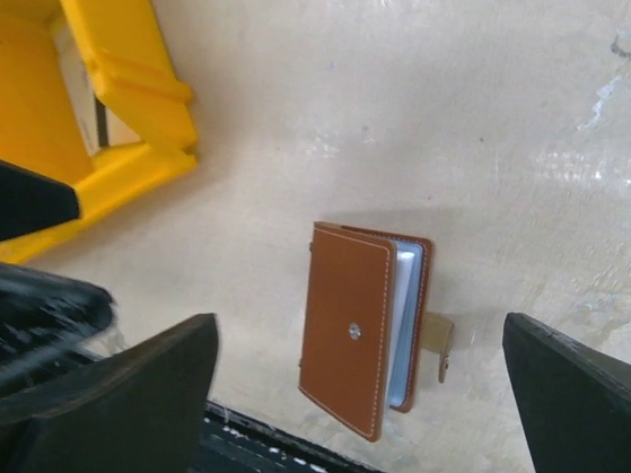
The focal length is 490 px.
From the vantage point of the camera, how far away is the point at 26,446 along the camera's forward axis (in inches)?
2.66

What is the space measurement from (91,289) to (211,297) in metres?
0.223

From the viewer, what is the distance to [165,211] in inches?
14.55

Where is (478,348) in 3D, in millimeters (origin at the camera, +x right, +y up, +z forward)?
(90, -62, 264)

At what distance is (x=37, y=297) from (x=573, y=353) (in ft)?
0.412

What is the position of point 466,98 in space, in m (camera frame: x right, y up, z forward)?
(0.082, 0.074, 0.258)

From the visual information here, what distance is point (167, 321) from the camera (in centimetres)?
37.7

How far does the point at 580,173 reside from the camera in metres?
0.232

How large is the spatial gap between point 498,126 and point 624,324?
0.389 feet

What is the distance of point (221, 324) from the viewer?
0.351 metres

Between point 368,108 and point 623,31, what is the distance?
0.444 ft

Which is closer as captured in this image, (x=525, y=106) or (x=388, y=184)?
(x=525, y=106)

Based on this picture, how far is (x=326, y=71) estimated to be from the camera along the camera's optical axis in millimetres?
298

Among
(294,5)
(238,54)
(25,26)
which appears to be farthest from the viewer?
(25,26)

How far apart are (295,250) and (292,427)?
119 mm

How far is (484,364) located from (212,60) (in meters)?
0.261

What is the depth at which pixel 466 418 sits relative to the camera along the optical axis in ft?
0.884

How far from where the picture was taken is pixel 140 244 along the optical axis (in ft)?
1.261

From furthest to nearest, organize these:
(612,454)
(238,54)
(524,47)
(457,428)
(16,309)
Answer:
1. (238,54)
2. (457,428)
3. (524,47)
4. (16,309)
5. (612,454)

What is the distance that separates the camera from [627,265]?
224 millimetres

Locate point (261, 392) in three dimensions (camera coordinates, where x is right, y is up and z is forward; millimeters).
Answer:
(-36, -107, 339)

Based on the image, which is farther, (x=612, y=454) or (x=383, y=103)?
(x=383, y=103)

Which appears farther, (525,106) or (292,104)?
(292,104)
